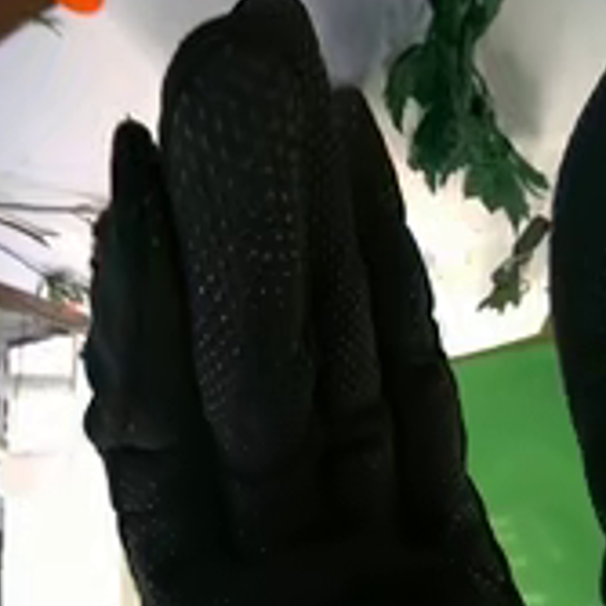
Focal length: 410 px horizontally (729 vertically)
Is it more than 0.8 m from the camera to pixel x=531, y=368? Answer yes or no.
Yes
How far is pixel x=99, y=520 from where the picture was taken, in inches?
117.1 in
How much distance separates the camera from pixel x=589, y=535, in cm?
110.2 cm
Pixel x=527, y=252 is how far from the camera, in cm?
25.3 cm
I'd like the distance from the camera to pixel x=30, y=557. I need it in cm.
309.0 cm
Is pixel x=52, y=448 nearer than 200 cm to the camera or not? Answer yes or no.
No
